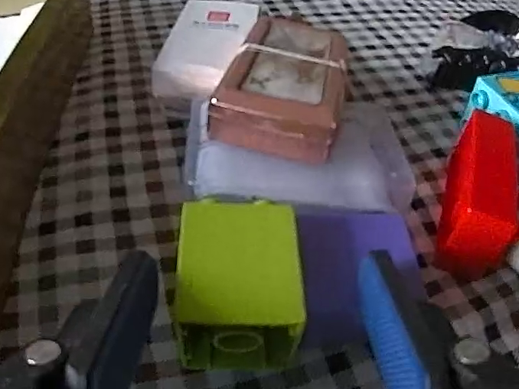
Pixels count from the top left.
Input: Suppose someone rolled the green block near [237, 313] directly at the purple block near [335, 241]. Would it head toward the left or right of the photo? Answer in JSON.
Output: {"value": "right"}
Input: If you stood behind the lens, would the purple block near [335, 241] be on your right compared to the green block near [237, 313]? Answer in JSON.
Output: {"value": "yes"}
